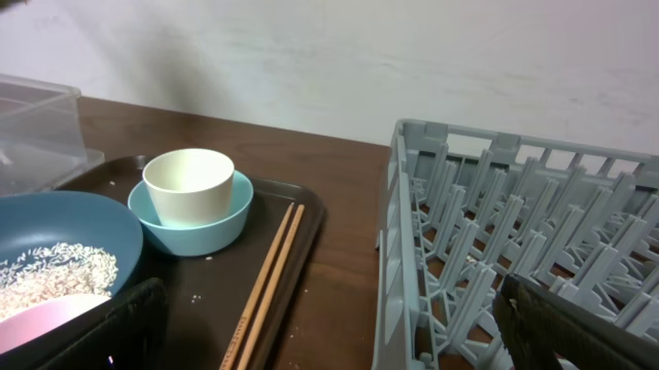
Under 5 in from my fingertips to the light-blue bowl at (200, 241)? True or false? false
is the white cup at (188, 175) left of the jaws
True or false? true
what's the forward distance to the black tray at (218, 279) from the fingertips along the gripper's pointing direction 16.9 cm
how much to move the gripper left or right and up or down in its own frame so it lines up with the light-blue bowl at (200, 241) left 12.0 cm and down 10.8 cm
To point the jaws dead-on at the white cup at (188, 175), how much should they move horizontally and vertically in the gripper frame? left 13.9 cm and down 6.0 cm
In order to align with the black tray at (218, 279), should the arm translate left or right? left
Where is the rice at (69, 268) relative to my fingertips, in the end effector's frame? left 22.5 cm, down 11.6 cm and forward 15.8 cm
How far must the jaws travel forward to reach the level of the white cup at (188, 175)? 23.4 cm
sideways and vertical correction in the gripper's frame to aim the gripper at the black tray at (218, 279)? left 10.0 cm and down 13.5 cm
